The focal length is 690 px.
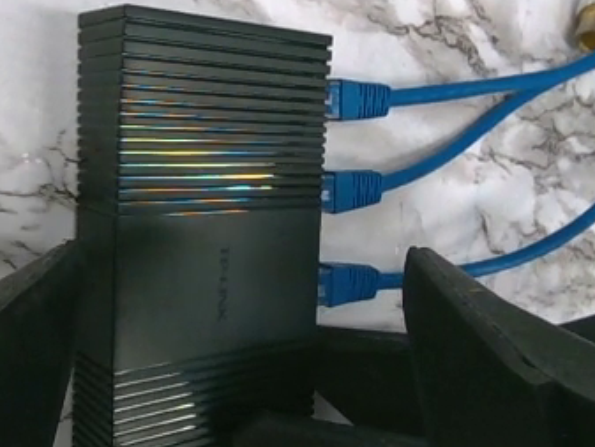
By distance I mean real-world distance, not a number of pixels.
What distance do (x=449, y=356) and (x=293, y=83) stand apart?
0.324 ft

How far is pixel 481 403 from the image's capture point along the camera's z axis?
101 mm

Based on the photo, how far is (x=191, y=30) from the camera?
0.552 ft

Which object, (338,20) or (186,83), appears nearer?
(186,83)

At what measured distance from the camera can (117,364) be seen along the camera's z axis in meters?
0.17

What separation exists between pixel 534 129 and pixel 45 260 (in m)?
0.24

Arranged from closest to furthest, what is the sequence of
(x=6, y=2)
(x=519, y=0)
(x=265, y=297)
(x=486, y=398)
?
(x=486, y=398) → (x=6, y=2) → (x=265, y=297) → (x=519, y=0)

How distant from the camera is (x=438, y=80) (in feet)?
0.88

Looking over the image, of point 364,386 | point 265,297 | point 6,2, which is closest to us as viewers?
point 6,2

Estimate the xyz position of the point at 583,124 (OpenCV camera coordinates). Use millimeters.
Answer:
(138, -48, 335)

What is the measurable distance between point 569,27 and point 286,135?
192 millimetres

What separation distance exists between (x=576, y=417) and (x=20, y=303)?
0.277ft

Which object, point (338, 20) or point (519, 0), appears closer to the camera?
point (338, 20)

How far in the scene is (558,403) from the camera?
0.245 ft

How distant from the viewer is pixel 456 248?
286 millimetres

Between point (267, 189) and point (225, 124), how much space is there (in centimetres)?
2.3

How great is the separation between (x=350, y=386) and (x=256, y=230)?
0.07 metres

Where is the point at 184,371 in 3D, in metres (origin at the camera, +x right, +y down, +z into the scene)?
(-0.029, 0.038, 0.180)

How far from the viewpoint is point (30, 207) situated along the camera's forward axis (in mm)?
176

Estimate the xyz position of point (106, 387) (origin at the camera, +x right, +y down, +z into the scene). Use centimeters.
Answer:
(-4.7, 4.0, 17.1)

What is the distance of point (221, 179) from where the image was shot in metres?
0.18

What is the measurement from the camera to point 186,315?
17.8cm

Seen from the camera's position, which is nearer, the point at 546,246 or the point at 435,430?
the point at 435,430
